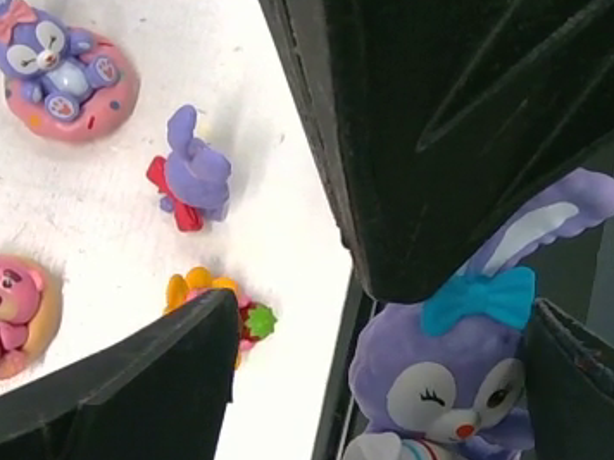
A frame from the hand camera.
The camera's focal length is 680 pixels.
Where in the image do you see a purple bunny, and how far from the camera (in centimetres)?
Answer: (438,397), 12.5 cm
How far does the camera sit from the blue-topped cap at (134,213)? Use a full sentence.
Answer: I don't see a blue-topped cap.
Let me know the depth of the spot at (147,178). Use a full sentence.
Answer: The estimated depth of the spot at (147,178) from the camera is 38.6 cm.
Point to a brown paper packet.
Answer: I can't find the brown paper packet in this picture.
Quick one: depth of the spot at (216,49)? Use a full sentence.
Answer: The range from the camera to the spot at (216,49) is 40.0 cm.
